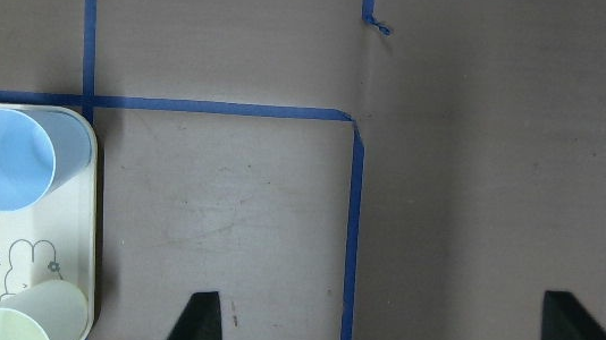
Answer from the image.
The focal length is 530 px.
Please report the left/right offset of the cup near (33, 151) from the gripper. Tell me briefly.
The left/right gap between the gripper fingers and the cup near (33, 151) measures 29.0 centimetres left.
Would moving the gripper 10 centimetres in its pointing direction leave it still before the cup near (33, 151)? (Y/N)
Y.
